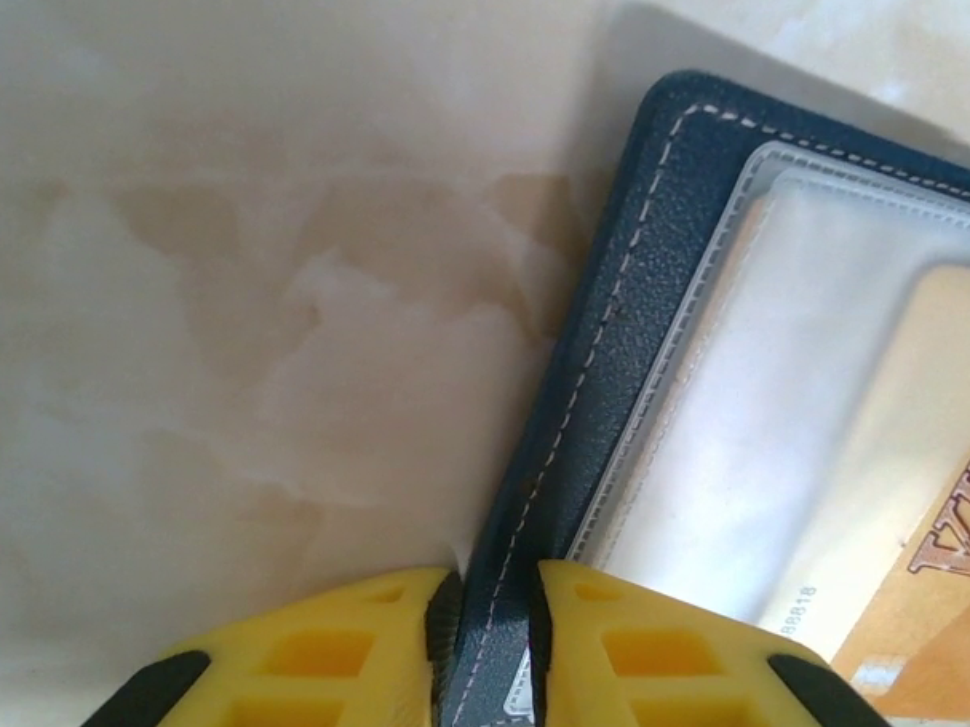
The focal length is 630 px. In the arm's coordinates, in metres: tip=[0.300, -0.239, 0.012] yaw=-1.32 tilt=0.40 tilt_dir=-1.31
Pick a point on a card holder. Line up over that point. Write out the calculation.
Card holder: at (702, 125)
Spot straight below the gripper: (485, 587)
Gap right in the image ~ 0.024 m
Gap up in the image ~ 0.064 m
Image right, in the arm's axes = (cos(yaw), sin(yaw)) = (cos(-1.32), sin(-1.32)) = (0.248, -0.969)
Image up, in the arm's axes = (-sin(yaw), cos(yaw)) = (0.969, 0.248)
Move = gap right * image right + gap up * image up = 0.024 * (0.248, -0.969) + 0.064 * (0.969, 0.248) = (0.068, -0.007) m
Target = tip + move = (0.300, -0.239) + (0.068, -0.007) = (0.368, -0.246) m
Distance to move = sqrt(0.068**2 + (-0.007)**2) = 0.068 m
Lined up already (within 0.02 m)? 0.068 >= 0.02, so no
